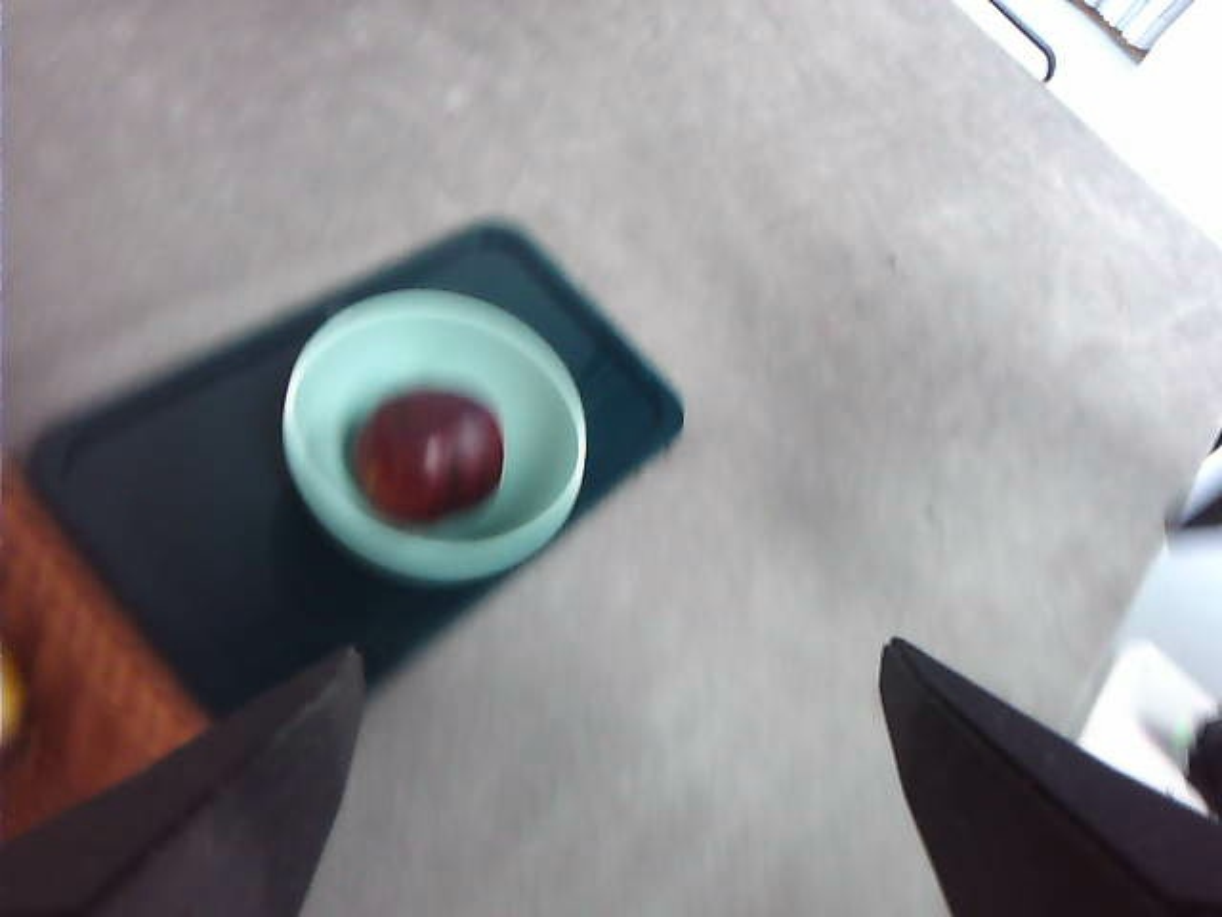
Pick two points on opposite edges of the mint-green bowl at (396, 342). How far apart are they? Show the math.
Actual size ≈ 12.5 cm
Opposite edges: (283, 436), (585, 436)
Apparent size = 585 − 283 = 302 px
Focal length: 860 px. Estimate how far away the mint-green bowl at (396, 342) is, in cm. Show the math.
Distance = focal length × actual size ÷ apparent size = 860 × 12.5 ÷ 302 = 35.6 cm
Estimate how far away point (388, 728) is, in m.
0.348
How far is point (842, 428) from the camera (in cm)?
51.7
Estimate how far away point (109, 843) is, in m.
0.076
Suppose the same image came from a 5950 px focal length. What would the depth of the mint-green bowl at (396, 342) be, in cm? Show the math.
Distance = focal length × actual size ÷ apparent size = 5950 × 12.5 ÷ 302 = 246.3 cm
